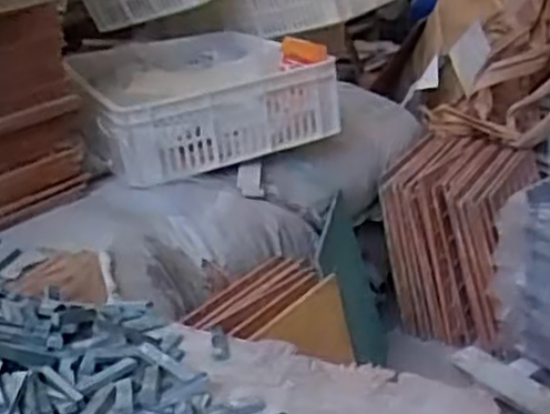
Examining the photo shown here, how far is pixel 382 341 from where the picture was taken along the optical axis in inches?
60.30

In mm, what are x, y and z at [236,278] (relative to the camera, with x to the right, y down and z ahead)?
(-55, 102, 1155)

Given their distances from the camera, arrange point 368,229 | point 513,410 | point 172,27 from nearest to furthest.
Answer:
point 513,410
point 368,229
point 172,27

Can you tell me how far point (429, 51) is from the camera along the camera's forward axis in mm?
2162

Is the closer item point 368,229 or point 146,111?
point 146,111

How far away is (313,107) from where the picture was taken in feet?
4.573

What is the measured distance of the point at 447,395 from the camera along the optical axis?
641 millimetres

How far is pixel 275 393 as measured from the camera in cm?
67.2

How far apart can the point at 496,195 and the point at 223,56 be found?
2.272ft

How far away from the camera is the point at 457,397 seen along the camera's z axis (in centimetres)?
63.7

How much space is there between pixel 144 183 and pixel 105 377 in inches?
24.18

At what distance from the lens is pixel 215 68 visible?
174.6 centimetres

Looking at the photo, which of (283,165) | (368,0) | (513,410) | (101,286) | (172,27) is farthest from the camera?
(368,0)

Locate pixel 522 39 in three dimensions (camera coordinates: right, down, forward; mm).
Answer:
(525, -355, 1651)

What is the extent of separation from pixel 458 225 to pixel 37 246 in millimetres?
762

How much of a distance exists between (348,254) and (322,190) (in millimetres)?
157

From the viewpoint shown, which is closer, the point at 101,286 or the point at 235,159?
the point at 101,286

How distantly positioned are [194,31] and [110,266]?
2.788ft

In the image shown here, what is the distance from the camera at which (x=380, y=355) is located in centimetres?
152.1

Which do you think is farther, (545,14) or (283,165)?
(545,14)

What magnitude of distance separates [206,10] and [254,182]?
579 mm

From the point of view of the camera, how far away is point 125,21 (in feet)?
5.927

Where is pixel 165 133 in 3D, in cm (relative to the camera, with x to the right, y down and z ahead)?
(-17.3, -11.7, 127.1)
